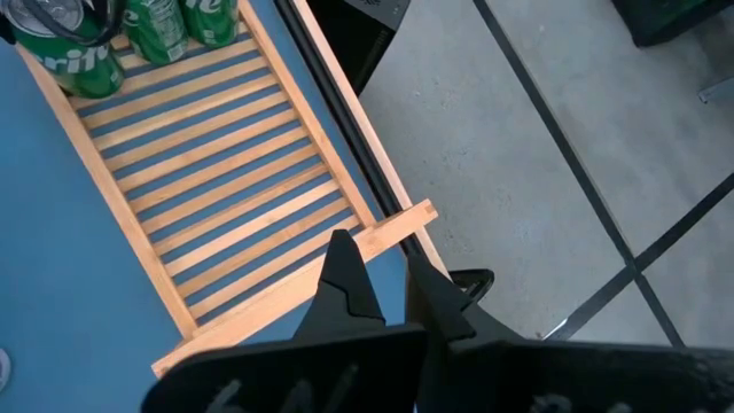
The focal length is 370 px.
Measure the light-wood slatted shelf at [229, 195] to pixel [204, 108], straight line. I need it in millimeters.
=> about 110mm
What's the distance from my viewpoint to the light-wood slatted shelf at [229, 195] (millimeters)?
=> about 440mm
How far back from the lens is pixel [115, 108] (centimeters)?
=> about 41.1cm
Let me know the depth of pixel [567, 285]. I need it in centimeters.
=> about 156.2cm
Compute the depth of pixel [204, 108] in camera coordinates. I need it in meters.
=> about 0.447m
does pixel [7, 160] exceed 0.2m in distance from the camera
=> yes
